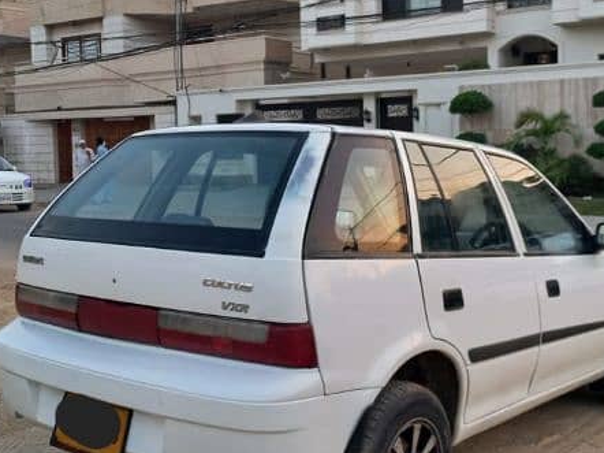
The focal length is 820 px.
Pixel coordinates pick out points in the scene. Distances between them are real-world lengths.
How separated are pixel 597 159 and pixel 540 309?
52.9 ft

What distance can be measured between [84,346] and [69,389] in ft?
0.57

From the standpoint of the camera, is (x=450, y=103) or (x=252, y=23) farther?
(x=252, y=23)

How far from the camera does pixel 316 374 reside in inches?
114

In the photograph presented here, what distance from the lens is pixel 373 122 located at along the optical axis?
2335 cm

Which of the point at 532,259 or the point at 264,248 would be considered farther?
the point at 532,259

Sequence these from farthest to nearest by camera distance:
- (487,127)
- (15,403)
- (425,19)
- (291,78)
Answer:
(291,78) → (425,19) → (487,127) → (15,403)

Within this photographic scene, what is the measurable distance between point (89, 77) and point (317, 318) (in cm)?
3131

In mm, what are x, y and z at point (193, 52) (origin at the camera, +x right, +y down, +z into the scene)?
(-3879, -6230, 29459)

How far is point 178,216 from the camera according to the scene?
338 centimetres

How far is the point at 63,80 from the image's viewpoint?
33.3 m

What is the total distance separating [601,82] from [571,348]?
16.2 metres

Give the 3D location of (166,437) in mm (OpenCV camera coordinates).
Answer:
(-485, 754, 3028)

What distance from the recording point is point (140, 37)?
3242 cm

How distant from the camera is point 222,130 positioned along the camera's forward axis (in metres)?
3.68

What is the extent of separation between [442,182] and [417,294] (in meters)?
0.66

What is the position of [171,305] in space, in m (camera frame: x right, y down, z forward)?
(-0.48, 0.29, 3.12)

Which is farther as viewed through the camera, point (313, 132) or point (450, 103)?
point (450, 103)

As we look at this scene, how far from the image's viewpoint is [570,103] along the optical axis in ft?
63.7

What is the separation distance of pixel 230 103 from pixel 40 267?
23.5 m

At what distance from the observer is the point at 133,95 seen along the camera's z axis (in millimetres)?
31350

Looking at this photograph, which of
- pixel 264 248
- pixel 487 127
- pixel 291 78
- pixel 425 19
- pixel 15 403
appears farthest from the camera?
pixel 291 78

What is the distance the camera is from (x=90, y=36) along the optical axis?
112 ft
